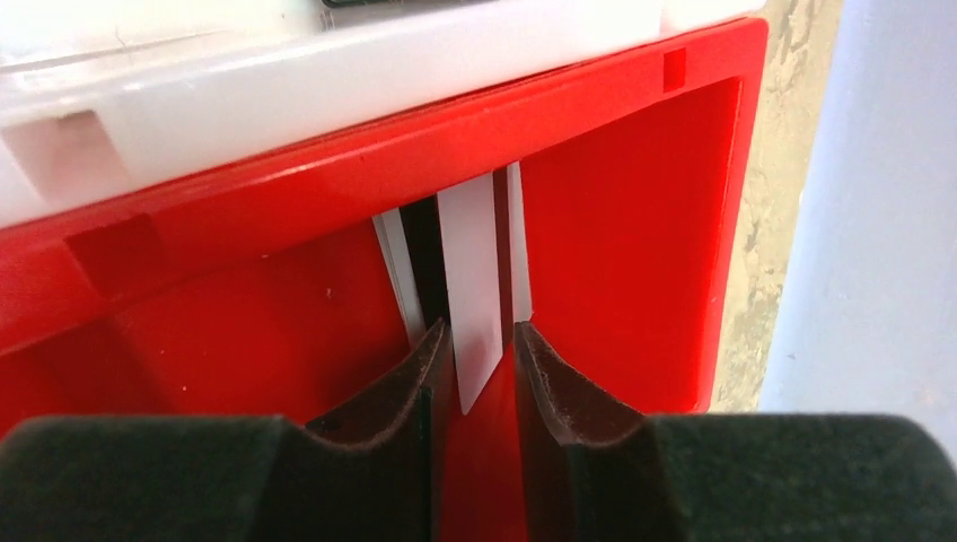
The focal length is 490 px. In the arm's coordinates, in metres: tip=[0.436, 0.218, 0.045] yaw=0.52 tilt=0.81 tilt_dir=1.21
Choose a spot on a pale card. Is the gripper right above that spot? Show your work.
Pale card: at (474, 271)
Spot straight below the gripper: (448, 307)
Offset right in the picture ≈ 0.013 m
Offset up in the picture ≈ 0.010 m
Picture right, in the arm's axes = (cos(yaw), sin(yaw)) = (cos(0.52), sin(0.52)) = (0.868, 0.497)
Picture up, in the arm's axes = (-sin(yaw), cos(yaw)) = (-0.497, 0.868)
Move = offset right · picture right + offset up · picture up = 0.013 · (0.868, 0.497) + 0.010 · (-0.497, 0.868) = (0.006, 0.015) m
Goal = tip + move = (0.436, 0.218) + (0.006, 0.015) = (0.442, 0.233) m
Length of the move = √(0.006² + 0.015²) = 0.016 m
Lined up (within 0.02 m)? 0.016 < 0.02, so yes
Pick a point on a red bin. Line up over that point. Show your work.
Red bin: at (632, 226)
Spot straight below the gripper: (448, 307)
Offset right in the picture ≈ 0.039 m
Offset up in the picture ≈ 0.030 m
Picture right, in the arm's axes = (cos(yaw), sin(yaw)) = (cos(0.52), sin(0.52)) = (0.868, 0.497)
Picture up, in the arm's axes = (-sin(yaw), cos(yaw)) = (-0.497, 0.868)
Move = offset right · picture right + offset up · picture up = 0.039 · (0.868, 0.497) + 0.030 · (-0.497, 0.868) = (0.019, 0.045) m
Goal = tip + move = (0.436, 0.218) + (0.019, 0.045) = (0.455, 0.263) m
Length of the move = √(0.019² + 0.045²) = 0.049 m
Lined up already (within 0.02 m)? 0.049 ≥ 0.02, so no
